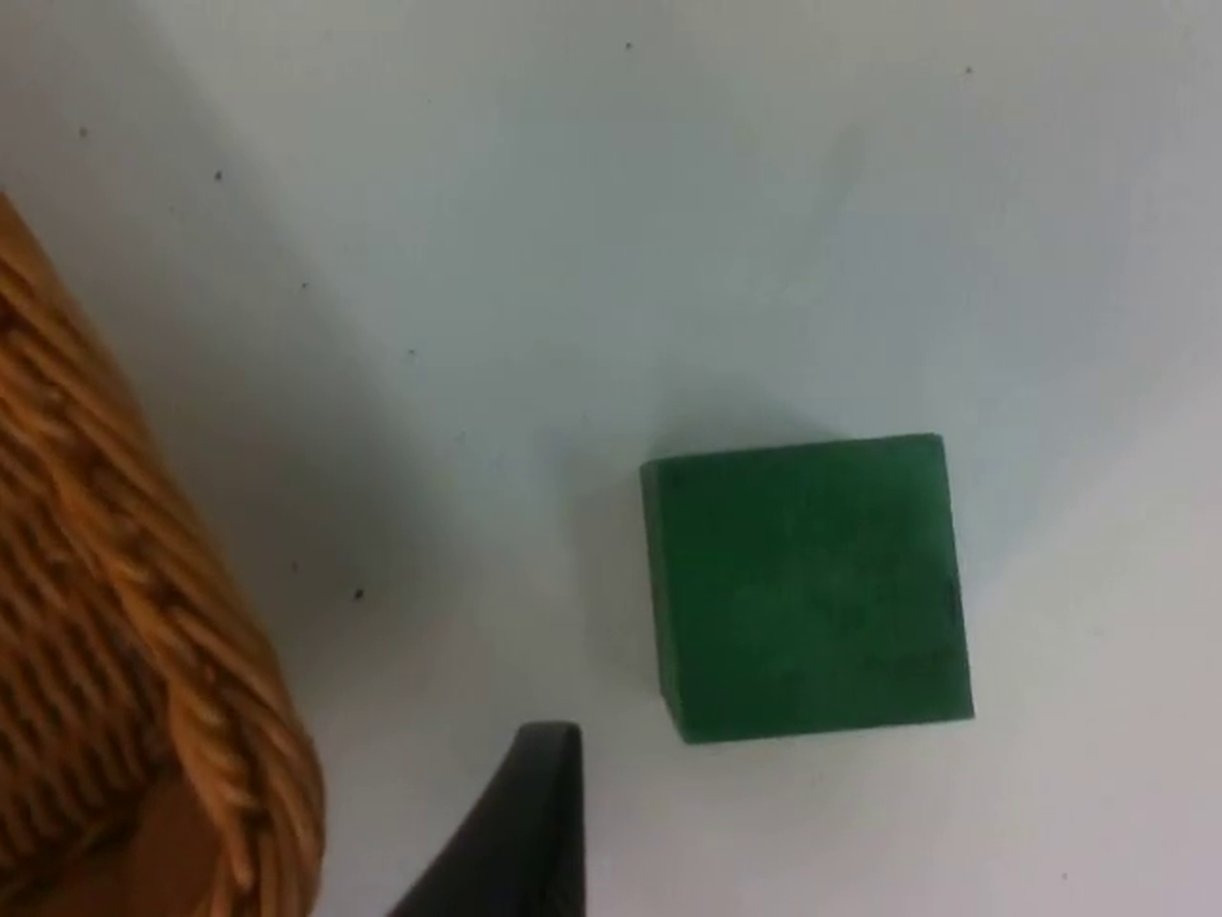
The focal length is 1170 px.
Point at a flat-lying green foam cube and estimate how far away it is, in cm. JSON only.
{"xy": [804, 572], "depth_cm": 19.5}
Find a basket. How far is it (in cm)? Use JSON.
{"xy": [163, 782], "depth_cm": 22.6}
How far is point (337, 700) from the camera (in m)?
0.240
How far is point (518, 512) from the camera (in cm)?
24.3
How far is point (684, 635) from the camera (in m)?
0.195
